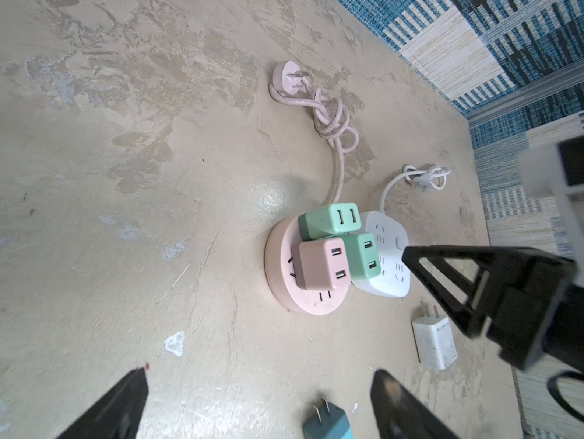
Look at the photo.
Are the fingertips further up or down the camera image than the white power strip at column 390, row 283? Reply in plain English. In the camera image, the fingertips appear further down.
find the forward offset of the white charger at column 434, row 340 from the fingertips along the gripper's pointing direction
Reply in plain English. Measured along the approach axis, the fingertips are short of the white charger at column 434, row 340 by 17.1 centimeters.
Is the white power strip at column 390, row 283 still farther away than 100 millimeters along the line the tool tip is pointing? Yes
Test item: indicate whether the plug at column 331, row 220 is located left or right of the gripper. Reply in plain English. With the gripper as reference, the plug at column 331, row 220 sits to the right.
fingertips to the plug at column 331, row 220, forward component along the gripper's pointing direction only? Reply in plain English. The approach depth from the fingertips to the plug at column 331, row 220 is about 13.2 centimeters.
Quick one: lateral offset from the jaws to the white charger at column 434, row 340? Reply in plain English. To line the gripper up with the white charger at column 434, row 340, it needs to move 24.9 centimeters to the right.
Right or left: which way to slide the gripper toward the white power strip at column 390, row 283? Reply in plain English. Aligning the TCP with the white power strip at column 390, row 283 requires a shift to the right.
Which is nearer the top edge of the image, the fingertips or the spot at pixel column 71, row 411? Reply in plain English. The fingertips are closer to the top edge than the spot at pixel column 71, row 411.
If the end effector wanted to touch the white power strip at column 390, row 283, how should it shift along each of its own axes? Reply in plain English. Measured from the fingertips in the gripper's frame, the white power strip at column 390, row 283 lies 17.0 centimeters to the right, 12.8 centimeters down and 18.2 centimeters forward.
